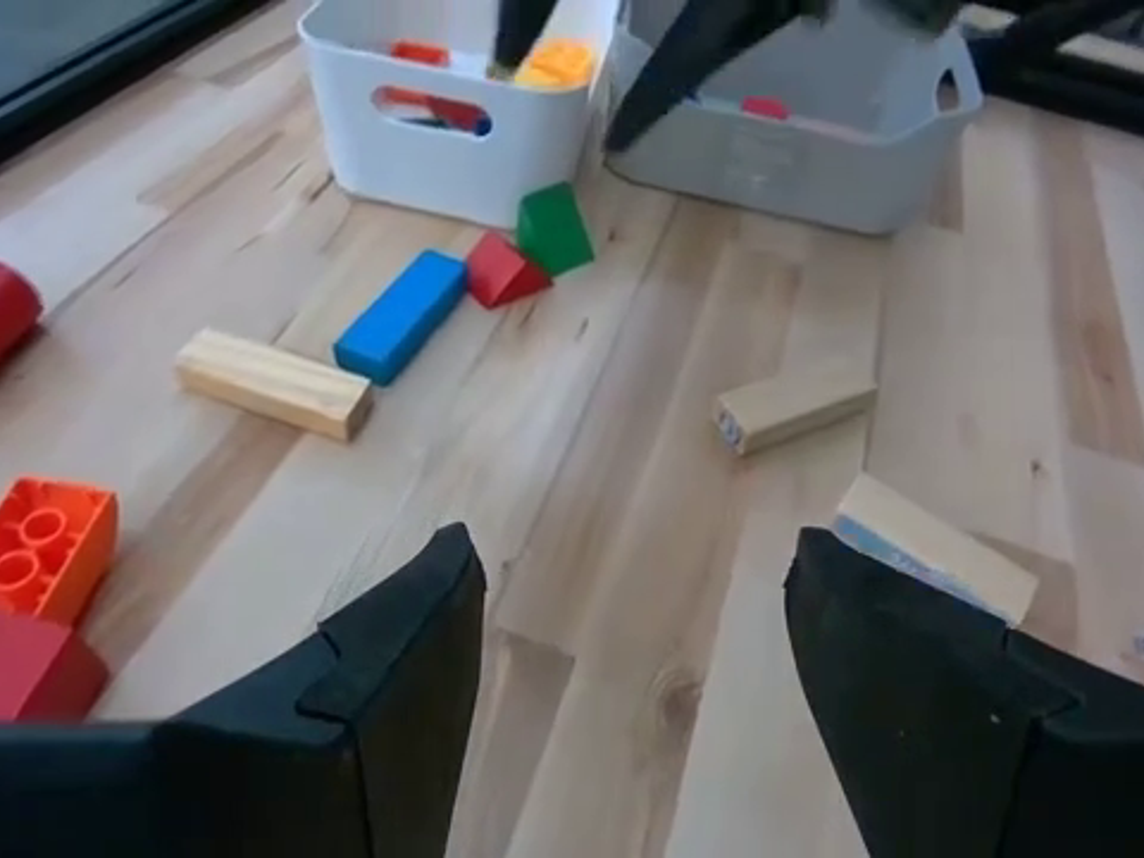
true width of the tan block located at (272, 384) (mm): 27
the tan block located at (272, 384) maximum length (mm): 80
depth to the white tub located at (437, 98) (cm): 37.2
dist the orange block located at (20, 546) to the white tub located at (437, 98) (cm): 26.2
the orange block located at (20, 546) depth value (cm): 24.7
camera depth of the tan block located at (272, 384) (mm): 303
